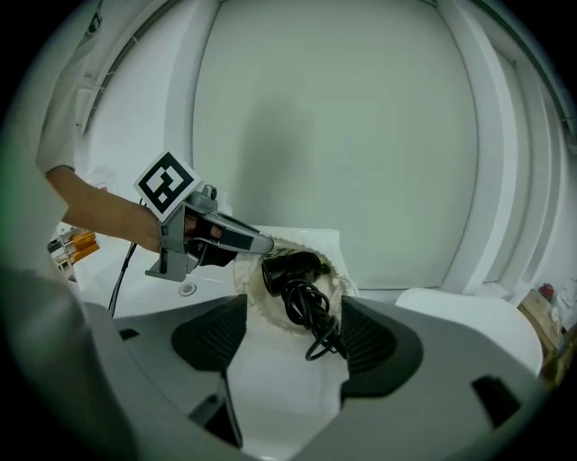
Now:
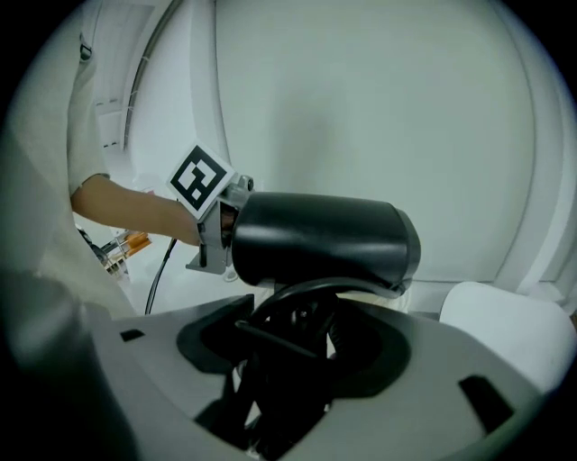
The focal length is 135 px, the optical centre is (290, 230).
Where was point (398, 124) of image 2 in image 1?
[358, 150]
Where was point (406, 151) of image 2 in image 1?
[361, 174]
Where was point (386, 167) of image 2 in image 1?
[342, 186]
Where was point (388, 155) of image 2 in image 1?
[345, 176]
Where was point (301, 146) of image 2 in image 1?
[267, 158]
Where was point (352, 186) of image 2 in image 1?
[310, 201]
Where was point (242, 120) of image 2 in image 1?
[213, 122]
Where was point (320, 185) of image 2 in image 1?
[281, 197]
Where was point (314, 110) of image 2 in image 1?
[284, 126]
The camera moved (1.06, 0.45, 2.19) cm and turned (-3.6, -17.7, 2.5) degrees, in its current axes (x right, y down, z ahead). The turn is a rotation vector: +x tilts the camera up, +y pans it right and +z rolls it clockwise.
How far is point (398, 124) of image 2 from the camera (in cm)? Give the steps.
Match in image 1: (358, 150)
Lens distortion: too large to triangulate
Depth by eye ≈ 32.1 cm
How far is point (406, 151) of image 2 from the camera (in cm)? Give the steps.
Match in image 1: (361, 174)
Lens distortion: too large to triangulate
Depth by eye ≈ 35.2 cm
